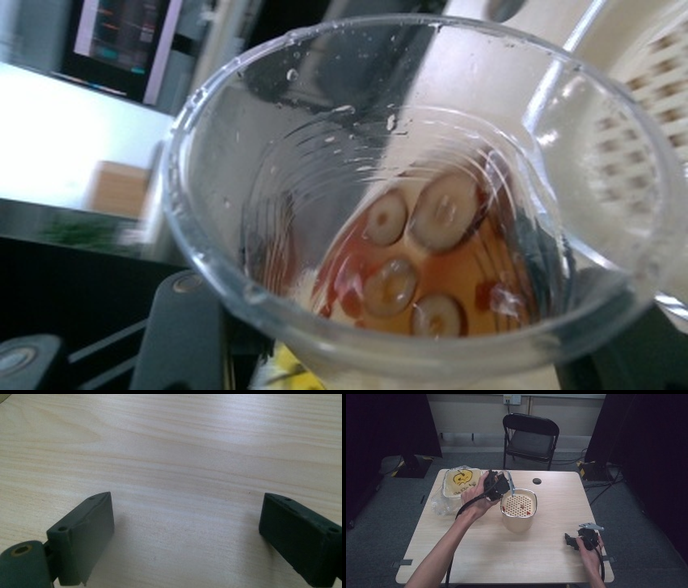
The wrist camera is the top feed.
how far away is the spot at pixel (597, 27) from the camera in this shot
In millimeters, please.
160
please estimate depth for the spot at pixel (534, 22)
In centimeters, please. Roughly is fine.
32
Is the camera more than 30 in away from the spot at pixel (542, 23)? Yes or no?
No
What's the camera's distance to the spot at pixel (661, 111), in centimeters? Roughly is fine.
15
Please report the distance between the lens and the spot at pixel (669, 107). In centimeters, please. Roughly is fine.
15
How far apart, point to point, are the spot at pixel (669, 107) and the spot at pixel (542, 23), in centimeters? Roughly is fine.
21
